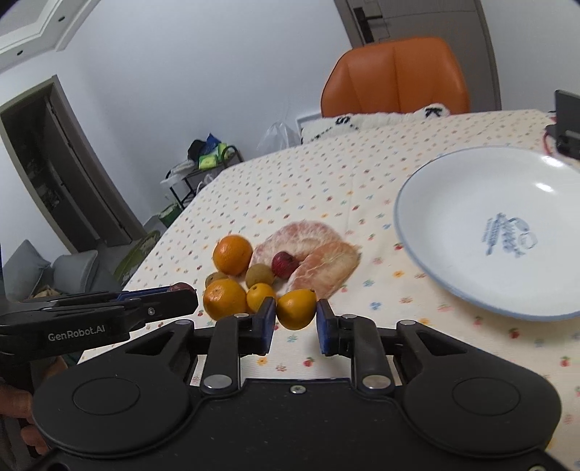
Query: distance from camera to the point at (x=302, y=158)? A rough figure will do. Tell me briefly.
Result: About 0.47 m.
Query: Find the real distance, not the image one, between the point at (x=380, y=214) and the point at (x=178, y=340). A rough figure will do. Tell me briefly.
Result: Straight line: 0.24 m.
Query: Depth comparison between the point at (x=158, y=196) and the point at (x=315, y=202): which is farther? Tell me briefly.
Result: That would be the point at (x=158, y=196).
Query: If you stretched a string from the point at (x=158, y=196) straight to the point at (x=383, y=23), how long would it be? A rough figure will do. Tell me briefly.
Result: They're about 2.45 m apart.
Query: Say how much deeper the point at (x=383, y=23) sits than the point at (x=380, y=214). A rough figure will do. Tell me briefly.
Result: The gap is 0.86 m.
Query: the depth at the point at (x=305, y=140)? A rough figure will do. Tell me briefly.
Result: That's 0.82 m.
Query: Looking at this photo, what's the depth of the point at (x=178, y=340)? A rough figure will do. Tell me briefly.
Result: 0.08 m from the camera.
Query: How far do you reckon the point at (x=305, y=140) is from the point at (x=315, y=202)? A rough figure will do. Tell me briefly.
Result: About 0.56 m, straight-line.
